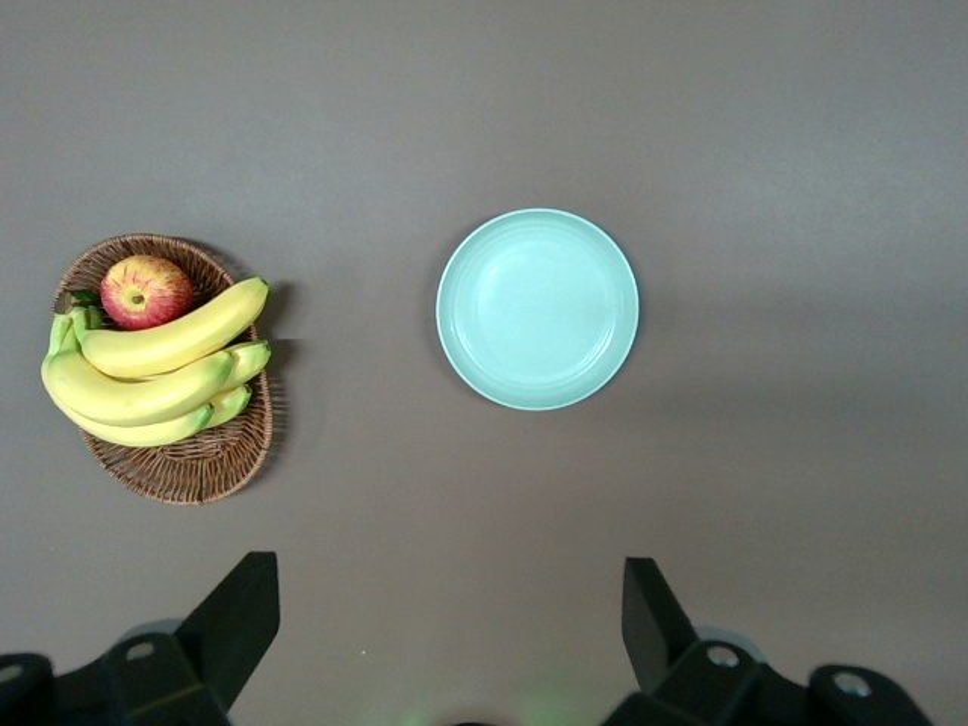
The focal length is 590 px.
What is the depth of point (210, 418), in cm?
56.6
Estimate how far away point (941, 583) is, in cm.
65.5
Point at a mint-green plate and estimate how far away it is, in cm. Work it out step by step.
Position in the image: (539, 294)
Edges: (436, 309), (637, 309)
Span in pixels = 637 − 436 = 201 px
Actual span ≈ 19.8 cm
Distance = focal length × actual span / span in pixels = 590 × 19.8 / 201 = 58.1 cm
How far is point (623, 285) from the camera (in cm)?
57.6
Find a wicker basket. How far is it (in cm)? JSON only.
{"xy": [206, 468], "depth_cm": 62.9}
